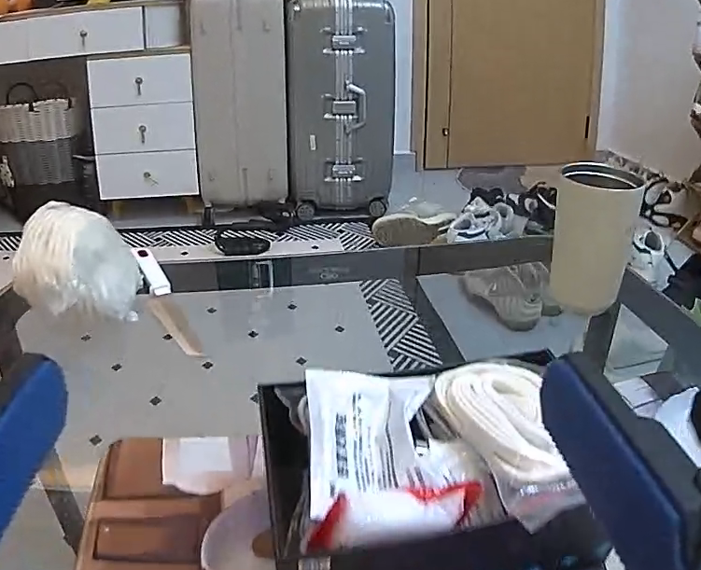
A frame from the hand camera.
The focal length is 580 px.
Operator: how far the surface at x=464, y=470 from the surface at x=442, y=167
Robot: 2320 mm
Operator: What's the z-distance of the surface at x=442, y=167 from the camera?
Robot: 2482 mm
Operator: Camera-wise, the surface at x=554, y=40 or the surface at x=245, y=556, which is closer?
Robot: the surface at x=245, y=556
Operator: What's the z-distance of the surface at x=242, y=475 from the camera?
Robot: 346 mm
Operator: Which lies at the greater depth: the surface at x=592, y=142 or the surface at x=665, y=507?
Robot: the surface at x=592, y=142
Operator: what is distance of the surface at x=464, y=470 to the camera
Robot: 271 mm
